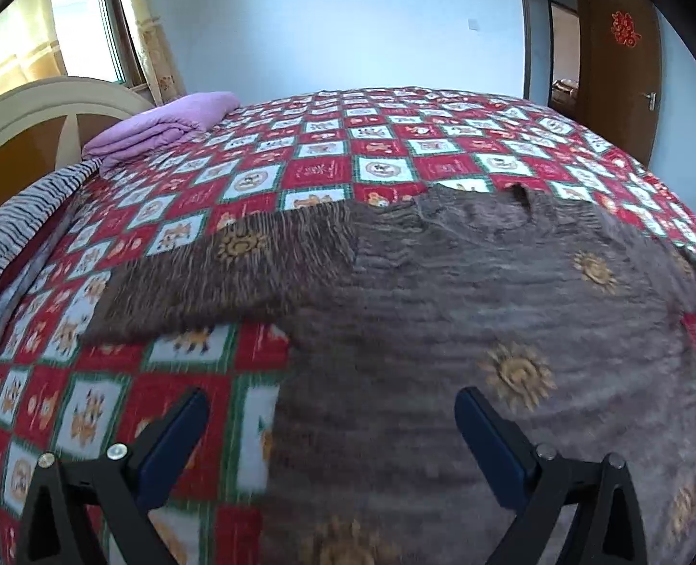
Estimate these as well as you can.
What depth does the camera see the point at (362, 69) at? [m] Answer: 1.574 meters
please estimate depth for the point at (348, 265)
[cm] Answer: 24.8 centimeters
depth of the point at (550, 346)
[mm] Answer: 179 millimeters
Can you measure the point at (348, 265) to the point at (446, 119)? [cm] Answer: 57.8 centimeters
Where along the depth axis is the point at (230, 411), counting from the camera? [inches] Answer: 6.5 inches
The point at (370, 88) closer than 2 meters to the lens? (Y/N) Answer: Y
